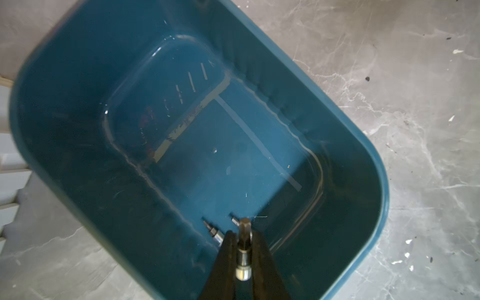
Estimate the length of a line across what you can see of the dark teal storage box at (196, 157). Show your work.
Real size ~ 16.4 cm
Endpoints: (106, 247), (293, 62)
Apparent size = sqrt((293 - 106)**2 + (247 - 62)**2) = 263 px
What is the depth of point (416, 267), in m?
0.176
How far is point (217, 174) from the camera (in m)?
0.172
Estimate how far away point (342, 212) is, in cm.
13.7
